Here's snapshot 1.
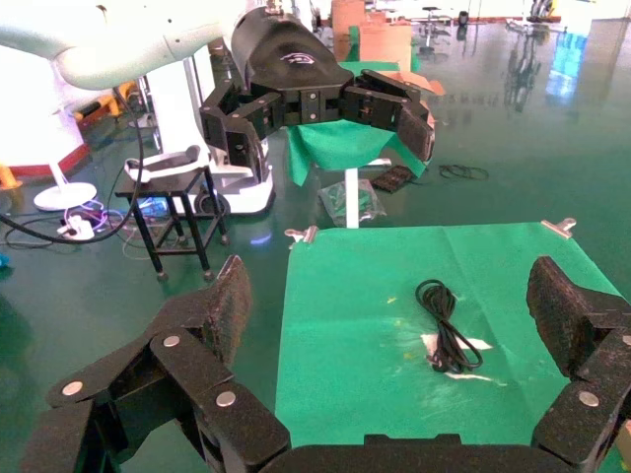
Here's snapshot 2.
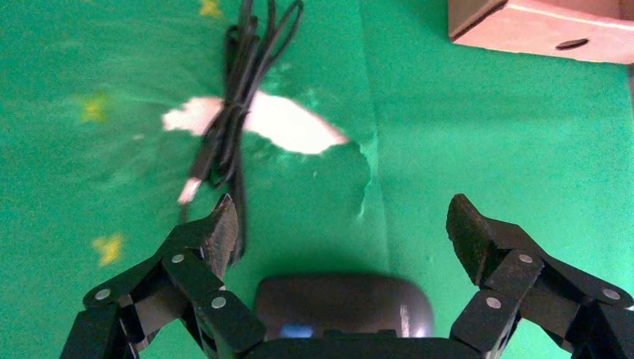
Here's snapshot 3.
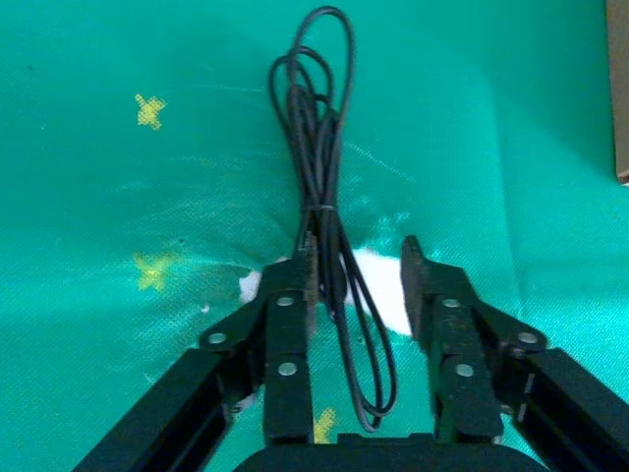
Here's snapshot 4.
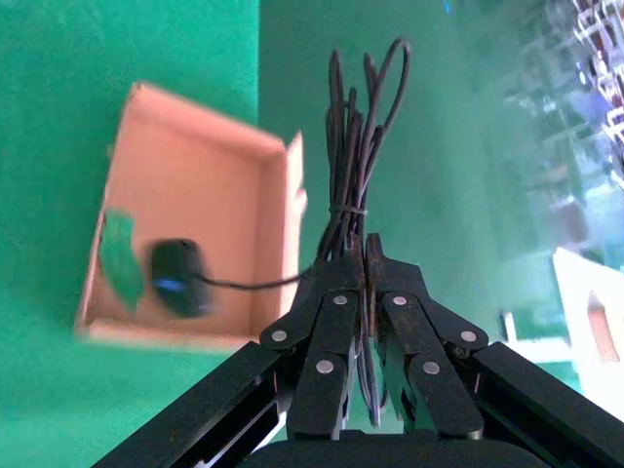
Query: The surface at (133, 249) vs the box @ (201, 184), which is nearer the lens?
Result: It's the surface at (133, 249).
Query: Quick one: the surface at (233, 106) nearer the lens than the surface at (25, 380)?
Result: no
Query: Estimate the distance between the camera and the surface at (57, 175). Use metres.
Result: I'd estimate 0.374m.
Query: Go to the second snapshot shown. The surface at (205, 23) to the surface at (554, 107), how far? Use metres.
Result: Close to 0.286m.
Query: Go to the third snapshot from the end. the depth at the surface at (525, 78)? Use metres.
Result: The camera is 0.270m from the surface at (525, 78).
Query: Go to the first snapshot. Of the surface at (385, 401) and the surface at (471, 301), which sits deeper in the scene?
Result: Probably the surface at (471, 301).
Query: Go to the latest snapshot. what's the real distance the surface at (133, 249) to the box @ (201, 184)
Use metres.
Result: My estimate is 0.101m.
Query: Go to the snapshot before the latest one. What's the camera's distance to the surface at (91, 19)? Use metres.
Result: I'd estimate 0.192m.
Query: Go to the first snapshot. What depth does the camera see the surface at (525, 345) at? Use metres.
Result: Roughly 0.610m from the viewpoint.
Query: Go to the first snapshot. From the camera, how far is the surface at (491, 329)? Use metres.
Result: About 0.642m.
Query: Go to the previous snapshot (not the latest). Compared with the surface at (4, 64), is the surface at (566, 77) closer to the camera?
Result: no
